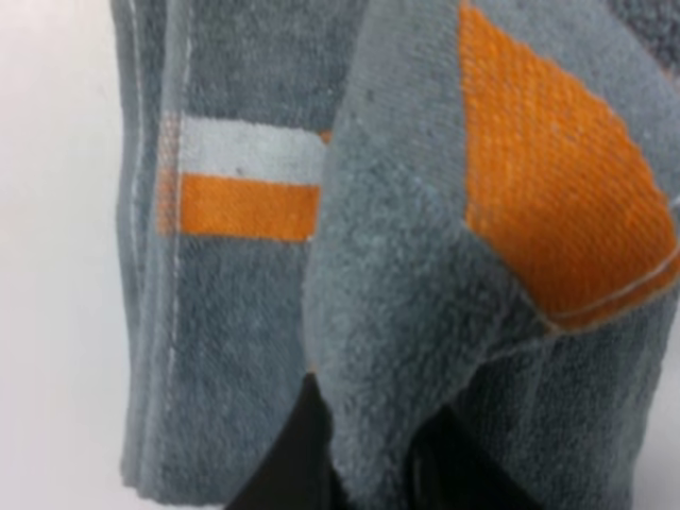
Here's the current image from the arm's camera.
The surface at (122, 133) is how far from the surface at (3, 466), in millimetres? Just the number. 106
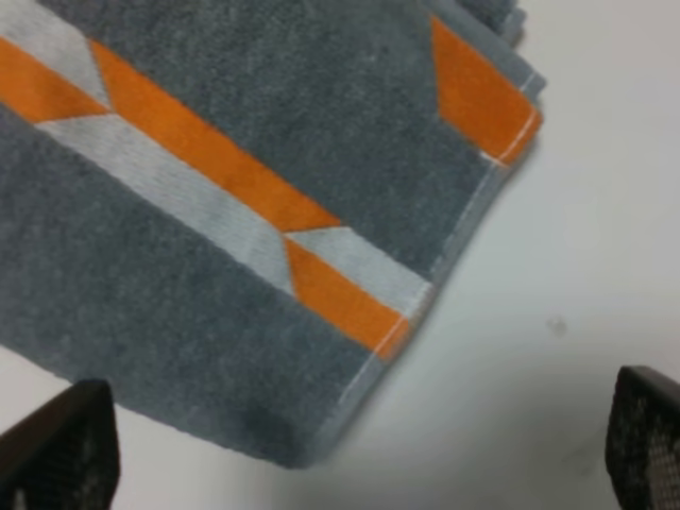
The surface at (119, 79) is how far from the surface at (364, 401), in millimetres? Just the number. 137
